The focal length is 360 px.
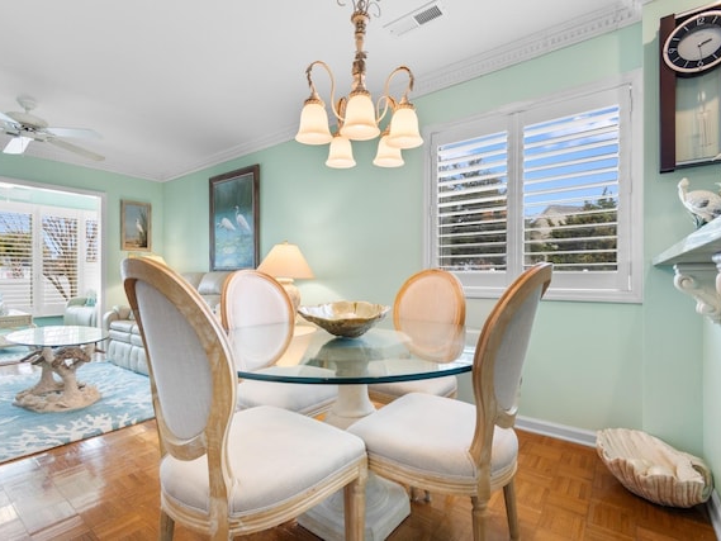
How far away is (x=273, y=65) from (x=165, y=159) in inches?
112

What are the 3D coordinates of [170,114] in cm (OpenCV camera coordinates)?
(-183, -150, 342)

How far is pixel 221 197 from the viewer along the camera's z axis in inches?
178

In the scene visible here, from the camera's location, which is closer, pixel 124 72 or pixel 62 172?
pixel 124 72

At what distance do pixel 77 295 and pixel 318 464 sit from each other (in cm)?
690

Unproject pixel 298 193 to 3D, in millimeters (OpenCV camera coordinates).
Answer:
(-652, -805, 3755)

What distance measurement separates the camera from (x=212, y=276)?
4377 millimetres

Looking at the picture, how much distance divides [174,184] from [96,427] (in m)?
3.88

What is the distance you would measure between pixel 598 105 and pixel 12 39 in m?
3.72

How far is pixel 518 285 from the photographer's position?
3.33ft

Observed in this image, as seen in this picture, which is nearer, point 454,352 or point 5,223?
point 454,352

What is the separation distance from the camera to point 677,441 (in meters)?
1.79

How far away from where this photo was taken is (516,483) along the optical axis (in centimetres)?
181

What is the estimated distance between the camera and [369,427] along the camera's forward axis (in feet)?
4.01

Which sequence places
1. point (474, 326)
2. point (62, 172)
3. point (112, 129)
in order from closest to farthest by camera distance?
point (474, 326) → point (112, 129) → point (62, 172)

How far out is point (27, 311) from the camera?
554 centimetres

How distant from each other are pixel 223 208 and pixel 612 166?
3.95 metres

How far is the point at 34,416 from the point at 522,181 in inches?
149

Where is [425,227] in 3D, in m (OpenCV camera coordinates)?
(0.50, -0.34, 2.84)

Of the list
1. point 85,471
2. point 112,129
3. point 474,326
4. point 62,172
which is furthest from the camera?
point 62,172

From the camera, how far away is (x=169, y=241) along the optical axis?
212 inches

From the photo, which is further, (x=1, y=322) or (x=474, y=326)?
(x=1, y=322)

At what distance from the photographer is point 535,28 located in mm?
2299
